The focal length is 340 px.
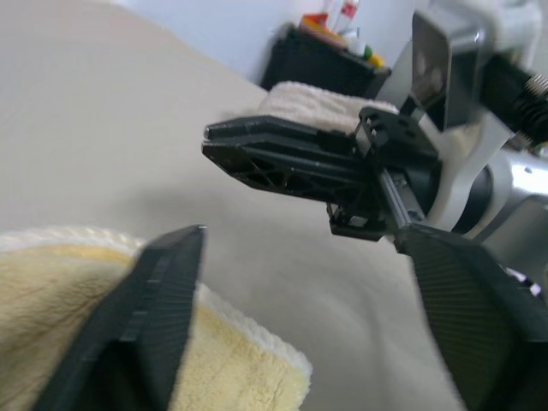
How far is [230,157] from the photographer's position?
0.485ft

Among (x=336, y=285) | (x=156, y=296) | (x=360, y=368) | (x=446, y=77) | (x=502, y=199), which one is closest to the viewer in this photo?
(x=156, y=296)

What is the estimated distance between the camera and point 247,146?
5.72 inches

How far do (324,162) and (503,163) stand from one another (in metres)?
0.091

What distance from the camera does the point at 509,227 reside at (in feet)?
0.559

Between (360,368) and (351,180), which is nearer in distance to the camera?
(351,180)

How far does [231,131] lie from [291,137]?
0.093 ft

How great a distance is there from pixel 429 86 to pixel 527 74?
0.033m

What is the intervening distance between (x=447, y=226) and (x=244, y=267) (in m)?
0.132

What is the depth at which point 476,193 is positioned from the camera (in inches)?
6.25

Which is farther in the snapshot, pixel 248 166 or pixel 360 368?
pixel 360 368

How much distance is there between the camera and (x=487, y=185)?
16.1cm

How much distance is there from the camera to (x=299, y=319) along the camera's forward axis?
0.708 ft

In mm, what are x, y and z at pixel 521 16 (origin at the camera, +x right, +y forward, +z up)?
(80, 108, 62)

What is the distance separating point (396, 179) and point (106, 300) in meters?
0.117

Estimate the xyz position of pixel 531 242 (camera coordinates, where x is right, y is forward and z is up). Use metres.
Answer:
(0.130, 0.169, -0.018)

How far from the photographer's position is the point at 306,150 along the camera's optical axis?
147 millimetres

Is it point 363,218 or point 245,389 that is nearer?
point 245,389

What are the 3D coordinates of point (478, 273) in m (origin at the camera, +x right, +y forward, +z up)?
(0.042, 0.069, -0.014)

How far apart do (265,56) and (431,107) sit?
1.135 meters

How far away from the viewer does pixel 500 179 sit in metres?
0.161

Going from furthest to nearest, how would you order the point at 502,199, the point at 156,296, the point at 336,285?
the point at 336,285 → the point at 502,199 → the point at 156,296

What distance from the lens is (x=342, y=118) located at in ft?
1.307
